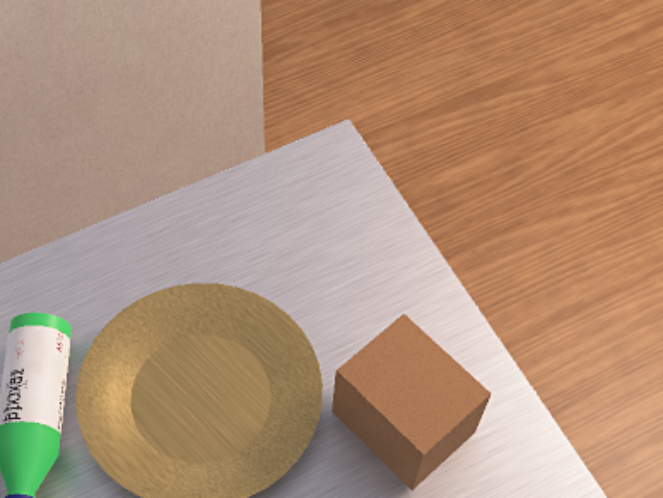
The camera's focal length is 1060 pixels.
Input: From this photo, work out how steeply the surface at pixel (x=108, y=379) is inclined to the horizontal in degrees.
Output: 21
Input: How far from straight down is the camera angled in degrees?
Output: 32
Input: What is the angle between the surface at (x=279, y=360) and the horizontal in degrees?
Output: 20
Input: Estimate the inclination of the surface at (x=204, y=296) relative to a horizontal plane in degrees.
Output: 22
